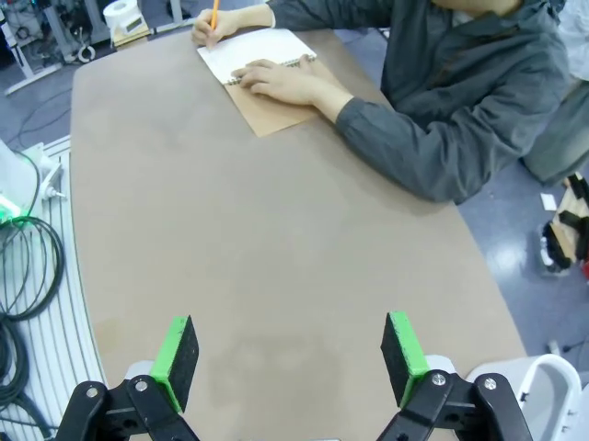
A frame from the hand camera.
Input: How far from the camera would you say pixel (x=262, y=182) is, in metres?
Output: about 0.500 metres
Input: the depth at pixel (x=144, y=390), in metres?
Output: about 0.086 metres
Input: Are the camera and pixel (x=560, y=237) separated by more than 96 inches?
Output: no
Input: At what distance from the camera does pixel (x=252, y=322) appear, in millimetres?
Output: about 417 millimetres
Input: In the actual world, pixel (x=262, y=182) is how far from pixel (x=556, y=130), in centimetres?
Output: about 183.0 centimetres
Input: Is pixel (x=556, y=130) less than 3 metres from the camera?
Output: yes
